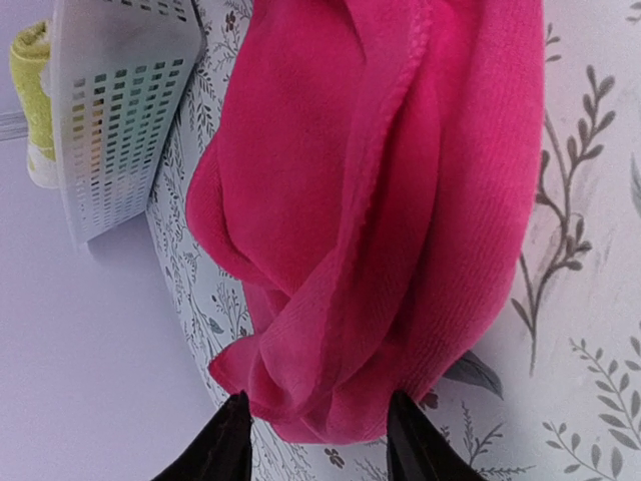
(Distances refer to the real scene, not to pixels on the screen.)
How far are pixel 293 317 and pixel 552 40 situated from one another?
113mm

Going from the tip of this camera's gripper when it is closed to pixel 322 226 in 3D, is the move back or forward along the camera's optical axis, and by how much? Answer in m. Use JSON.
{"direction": "forward", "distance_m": 0.026}

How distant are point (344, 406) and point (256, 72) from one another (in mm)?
138

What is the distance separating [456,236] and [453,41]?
50mm

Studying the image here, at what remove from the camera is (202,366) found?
1.163 ft

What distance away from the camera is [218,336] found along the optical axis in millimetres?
286

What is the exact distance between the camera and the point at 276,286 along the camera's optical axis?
0.419 ft

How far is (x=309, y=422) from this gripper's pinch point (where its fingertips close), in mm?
62

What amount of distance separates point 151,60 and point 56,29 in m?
0.074

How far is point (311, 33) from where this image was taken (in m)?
0.115

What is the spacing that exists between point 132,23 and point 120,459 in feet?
1.394

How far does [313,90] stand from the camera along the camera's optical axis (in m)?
0.119

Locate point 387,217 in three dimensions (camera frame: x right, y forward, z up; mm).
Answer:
(17, 85, 5)

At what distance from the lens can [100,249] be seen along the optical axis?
1.309ft

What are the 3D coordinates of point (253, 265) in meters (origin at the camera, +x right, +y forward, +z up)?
(-0.027, 0.139, -0.012)

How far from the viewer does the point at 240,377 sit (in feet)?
0.556

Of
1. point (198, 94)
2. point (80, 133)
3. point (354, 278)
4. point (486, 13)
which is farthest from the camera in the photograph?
point (198, 94)

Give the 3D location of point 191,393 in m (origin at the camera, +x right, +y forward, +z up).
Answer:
(-0.157, 0.376, -0.196)

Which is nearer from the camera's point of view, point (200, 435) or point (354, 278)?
point (200, 435)

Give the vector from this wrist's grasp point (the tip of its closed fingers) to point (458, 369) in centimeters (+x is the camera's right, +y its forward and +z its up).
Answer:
(4.9, 1.4, 0.5)

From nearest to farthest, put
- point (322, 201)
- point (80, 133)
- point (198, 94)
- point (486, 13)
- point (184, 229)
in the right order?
point (486, 13) < point (322, 201) < point (80, 133) < point (198, 94) < point (184, 229)

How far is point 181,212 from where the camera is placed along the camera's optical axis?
298 mm

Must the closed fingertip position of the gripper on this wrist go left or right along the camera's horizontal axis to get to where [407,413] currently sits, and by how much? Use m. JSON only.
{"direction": "right", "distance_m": 0.023}

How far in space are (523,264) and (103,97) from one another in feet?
0.775

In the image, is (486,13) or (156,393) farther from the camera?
(156,393)

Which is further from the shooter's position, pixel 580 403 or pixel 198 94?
pixel 198 94

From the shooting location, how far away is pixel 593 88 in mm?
60
